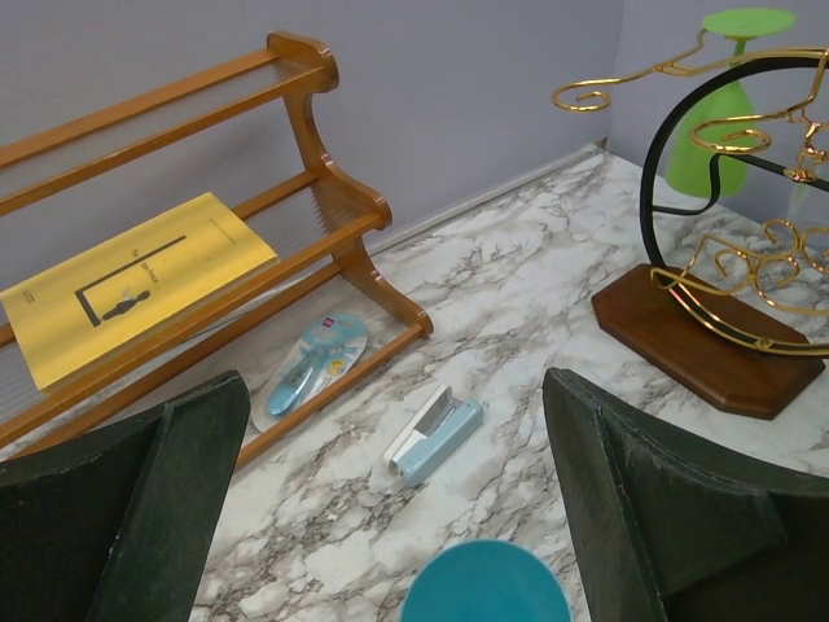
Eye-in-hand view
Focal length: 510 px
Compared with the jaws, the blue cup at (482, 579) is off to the right.
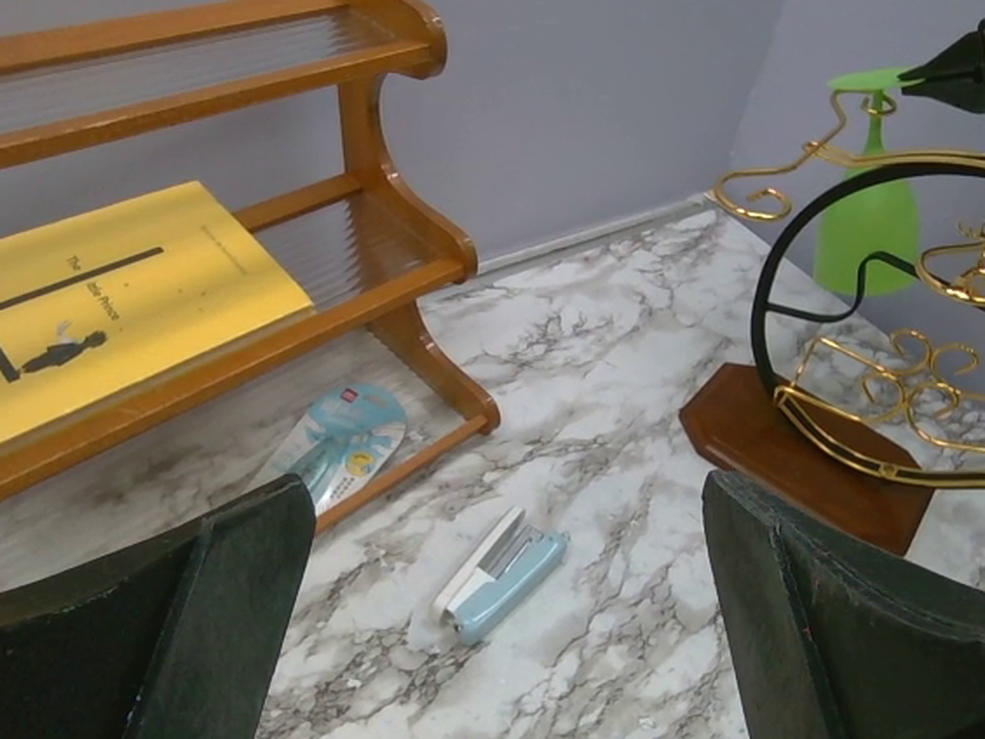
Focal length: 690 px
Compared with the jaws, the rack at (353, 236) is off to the left.
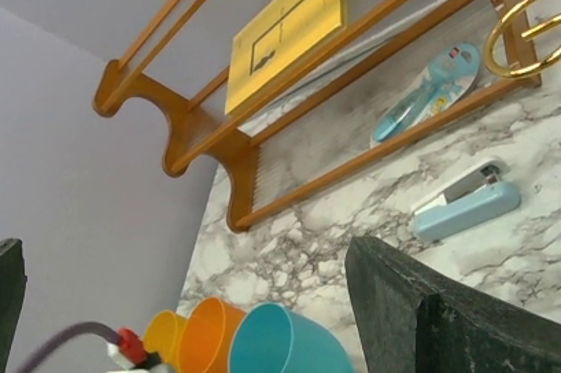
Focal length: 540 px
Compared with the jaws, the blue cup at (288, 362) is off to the right.
